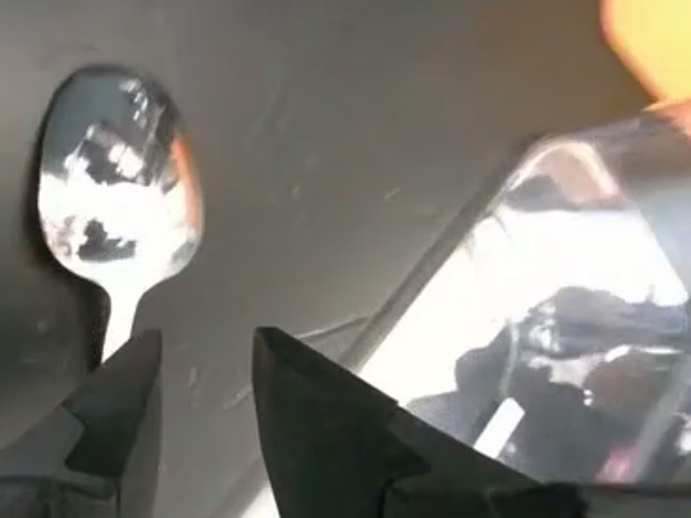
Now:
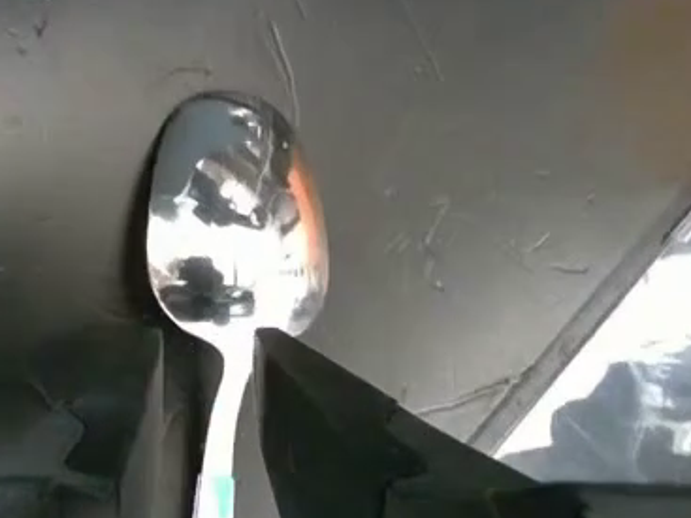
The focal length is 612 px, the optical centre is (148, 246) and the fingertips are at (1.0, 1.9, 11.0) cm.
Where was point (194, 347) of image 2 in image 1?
[87, 290]
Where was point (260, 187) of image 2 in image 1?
[146, 152]
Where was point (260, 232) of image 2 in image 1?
[145, 190]
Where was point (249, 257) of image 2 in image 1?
[135, 214]
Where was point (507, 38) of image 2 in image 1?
[360, 18]
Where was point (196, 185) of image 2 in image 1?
[87, 150]
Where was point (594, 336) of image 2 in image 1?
[441, 268]
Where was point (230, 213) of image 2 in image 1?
[118, 176]
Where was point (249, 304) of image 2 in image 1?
[131, 250]
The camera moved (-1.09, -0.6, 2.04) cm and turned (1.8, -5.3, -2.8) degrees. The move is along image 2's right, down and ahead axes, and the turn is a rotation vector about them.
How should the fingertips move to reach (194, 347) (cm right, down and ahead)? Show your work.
In image 1: (87, 290)
Lens distortion: small
With the camera's turn undone = (87, 290) rotated by (-1.8, 5.3, 2.8) degrees = (141, 307)
Parallax in x = 141 - 194 = -53 px
Pixels from centre = 141 - 148 = -7 px
Depth = (focal length × move right - pixels from centre × move ahead) / parallax = (612 × (-1.09) - (-7) × 2.04) / (-53) = (-667.08 - (-14.28)) / (-53) = -652.8 / (-53) = 12.3 cm
Right of the camera = (x - centre x) × depth / focal length = (194 - 148) × 12.3 / 612 = 0.9 cm
Down from the camera = (y - centre y) × depth / focal length = (347 - 246) × 12.3 / 612 = 2.0 cm
Offset = (right, down, depth) - fingertips = (0.9, 2.0, 12.3) - (1.0, 1.9, 11.0) = (-0.1, 0.1, 1.3) cm
Between the fingers? maybe
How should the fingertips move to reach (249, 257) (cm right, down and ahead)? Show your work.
In image 1: (135, 214)
Lens distortion: small
With the camera's turn undone = (135, 214) rotated by (-1.8, 5.3, 2.8) degrees = (193, 234)
Parallax in x = 193 - 249 = -56 px
Pixels from centre = 193 - 148 = 45 px
Depth = (focal length × move right - pixels from centre × move ahead) / parallax = (612 × (-1.09) - 45 × 2.04) / (-56) = (-667.08 - 91.8) / (-56) = -758.88 / (-56) = 13.6 cm
Right of the camera = (x - centre x) × depth / focal length = (249 - 148) × 13.6 / 612 = 2.2 cm
Down from the camera = (y - centre y) × depth / focal length = (257 - 246) × 13.6 / 612 = 0.2 cm
Offset = (right, down, depth) - fingertips = (2.2, 0.2, 13.6) - (1.0, 1.9, 11.0) = (1.2, -1.7, 2.6) cm
Between the fingers? no
